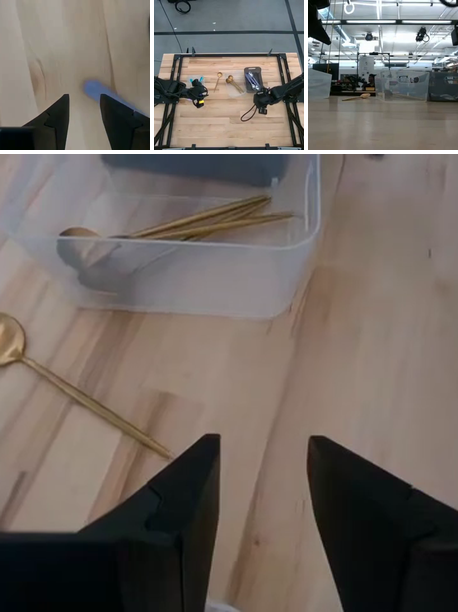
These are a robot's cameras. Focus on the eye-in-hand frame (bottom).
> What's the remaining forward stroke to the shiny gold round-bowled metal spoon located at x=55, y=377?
About 0.174 m.
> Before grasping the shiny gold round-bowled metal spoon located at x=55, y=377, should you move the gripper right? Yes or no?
No.
